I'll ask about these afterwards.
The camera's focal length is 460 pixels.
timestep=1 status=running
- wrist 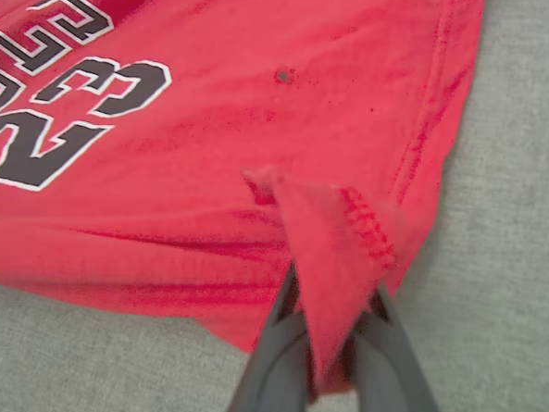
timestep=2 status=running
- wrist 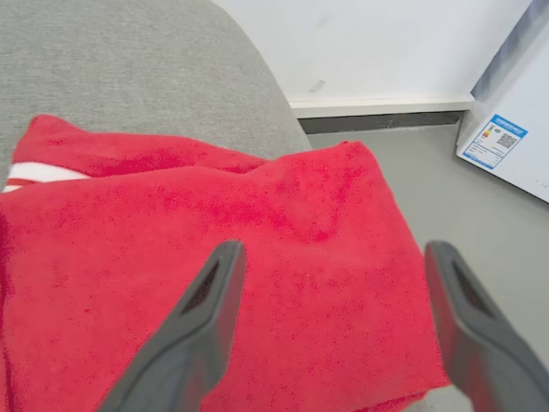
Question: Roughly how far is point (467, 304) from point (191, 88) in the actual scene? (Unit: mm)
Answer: 273

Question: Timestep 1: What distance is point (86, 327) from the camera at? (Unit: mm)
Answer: 181

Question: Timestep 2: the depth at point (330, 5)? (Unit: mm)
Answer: 670

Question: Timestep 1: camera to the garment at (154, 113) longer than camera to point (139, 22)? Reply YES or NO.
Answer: NO

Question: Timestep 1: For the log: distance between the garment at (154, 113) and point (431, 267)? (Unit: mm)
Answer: 141

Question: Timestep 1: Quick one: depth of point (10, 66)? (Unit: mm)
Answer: 278

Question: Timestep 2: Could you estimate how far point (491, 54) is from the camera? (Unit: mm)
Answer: 896

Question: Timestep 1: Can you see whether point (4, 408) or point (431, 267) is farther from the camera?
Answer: point (4, 408)

